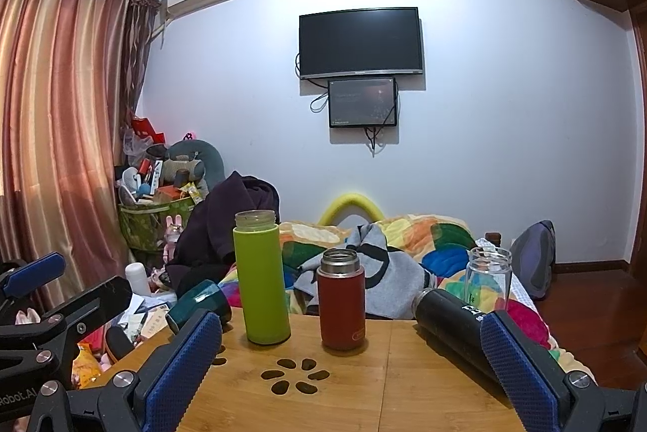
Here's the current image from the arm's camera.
<question>Looking at the green bottle, how wide is it?</question>
<answer>6.0 centimeters</answer>
<question>How far from the camera would you say the green bottle is?</question>
<answer>37.1 centimeters</answer>
